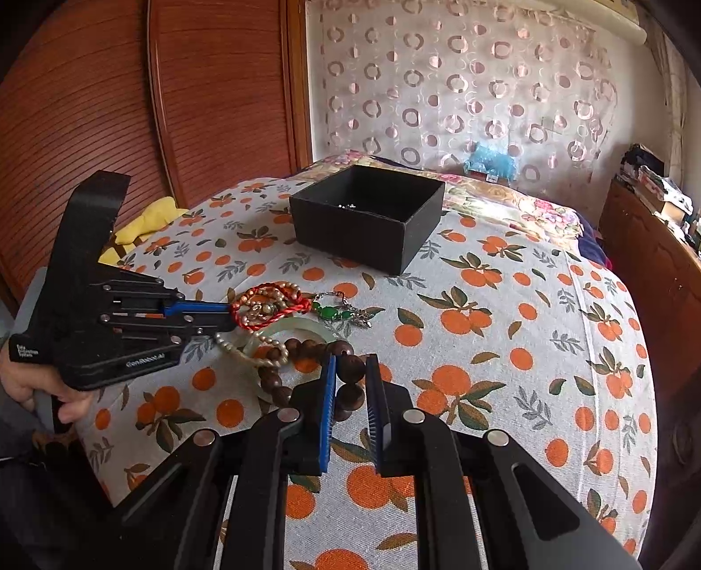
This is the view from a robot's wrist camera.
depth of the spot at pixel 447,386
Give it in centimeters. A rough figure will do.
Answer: About 17 cm.
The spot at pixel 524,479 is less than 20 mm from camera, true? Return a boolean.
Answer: False
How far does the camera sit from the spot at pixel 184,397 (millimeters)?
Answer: About 160 mm.
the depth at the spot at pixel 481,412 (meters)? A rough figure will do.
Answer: About 0.15 m.
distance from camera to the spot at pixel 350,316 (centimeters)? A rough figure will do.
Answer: About 22 cm.
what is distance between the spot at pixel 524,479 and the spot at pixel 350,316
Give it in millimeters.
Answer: About 176 mm.
